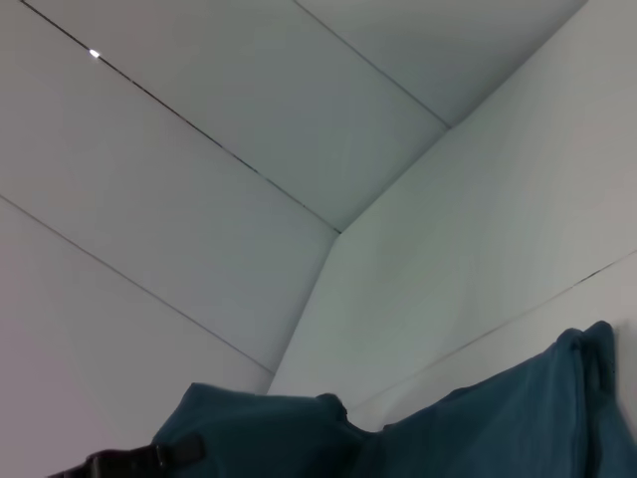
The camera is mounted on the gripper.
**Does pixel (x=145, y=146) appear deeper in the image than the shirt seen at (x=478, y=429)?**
yes

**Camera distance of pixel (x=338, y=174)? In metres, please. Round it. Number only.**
1.24

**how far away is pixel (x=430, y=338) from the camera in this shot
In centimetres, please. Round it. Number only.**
64

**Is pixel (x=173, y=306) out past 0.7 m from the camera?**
yes

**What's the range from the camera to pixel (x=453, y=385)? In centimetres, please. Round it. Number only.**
55

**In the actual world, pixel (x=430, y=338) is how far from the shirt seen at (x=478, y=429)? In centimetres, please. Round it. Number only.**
18

